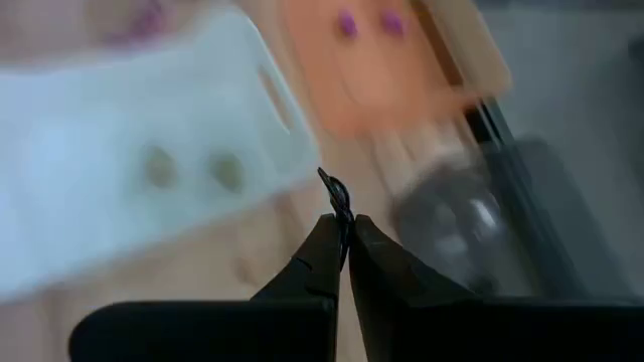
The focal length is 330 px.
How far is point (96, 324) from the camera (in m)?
0.03
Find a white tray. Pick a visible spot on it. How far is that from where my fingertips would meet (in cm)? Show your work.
Where the fingertips would meet: at (351, 234), depth ≈ 10.9 cm
White tray: at (175, 99), depth ≈ 27.7 cm
Ahead = object depth - fingertip depth = 27.7 - 10.9 = 16.8 cm
Right of the fingertips ≈ -13.3 cm
Down from the fingertips ≈ -8.6 cm
Total distance = √(ahead² + right² + down²) = √(16.8² + (-13.3)² + (-8.6)²) = 23.1 cm
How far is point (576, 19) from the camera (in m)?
2.08
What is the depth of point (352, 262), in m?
0.10
